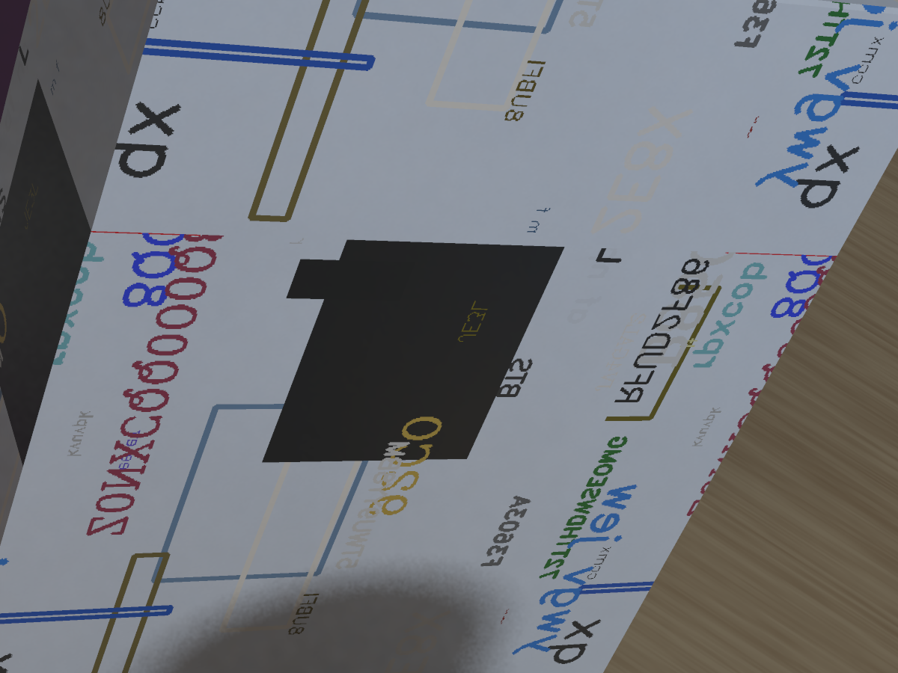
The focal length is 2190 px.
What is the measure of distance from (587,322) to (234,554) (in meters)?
0.082

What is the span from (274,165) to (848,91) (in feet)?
0.351

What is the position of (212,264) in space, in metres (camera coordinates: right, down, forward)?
(-0.040, -0.012, 0.369)

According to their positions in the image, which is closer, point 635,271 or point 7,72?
point 635,271

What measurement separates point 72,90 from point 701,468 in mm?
163

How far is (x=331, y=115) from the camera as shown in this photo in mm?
355

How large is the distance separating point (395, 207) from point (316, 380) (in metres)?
0.041

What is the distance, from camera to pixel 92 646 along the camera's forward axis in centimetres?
42.9

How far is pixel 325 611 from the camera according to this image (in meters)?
0.446

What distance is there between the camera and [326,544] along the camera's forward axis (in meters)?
0.431

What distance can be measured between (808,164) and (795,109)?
1.5cm

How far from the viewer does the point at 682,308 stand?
0.418 metres

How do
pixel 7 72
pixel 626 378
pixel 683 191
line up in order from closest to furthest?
pixel 683 191 < pixel 626 378 < pixel 7 72

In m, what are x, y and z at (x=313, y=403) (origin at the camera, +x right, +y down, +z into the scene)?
(-0.025, 0.012, 0.401)

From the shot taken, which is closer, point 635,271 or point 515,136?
point 515,136

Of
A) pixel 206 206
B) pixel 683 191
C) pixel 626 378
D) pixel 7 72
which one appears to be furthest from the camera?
pixel 7 72

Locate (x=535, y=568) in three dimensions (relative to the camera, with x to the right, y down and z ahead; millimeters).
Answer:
(18, 49, 461)

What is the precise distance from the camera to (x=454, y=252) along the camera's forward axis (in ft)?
1.268

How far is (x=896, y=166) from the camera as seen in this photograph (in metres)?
0.798

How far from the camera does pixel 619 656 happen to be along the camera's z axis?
55.9 cm

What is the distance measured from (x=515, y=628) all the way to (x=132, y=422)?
0.121 metres

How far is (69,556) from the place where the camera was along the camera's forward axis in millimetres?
408
